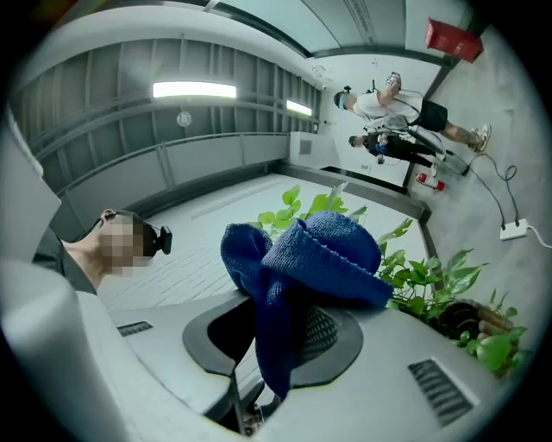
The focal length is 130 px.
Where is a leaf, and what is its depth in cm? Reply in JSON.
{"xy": [288, 197], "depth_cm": 74.3}
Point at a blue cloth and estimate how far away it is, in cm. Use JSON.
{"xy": [326, 254], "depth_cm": 7.5}
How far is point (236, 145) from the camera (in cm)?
210.5
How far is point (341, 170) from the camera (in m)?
4.334
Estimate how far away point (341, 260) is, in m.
0.072
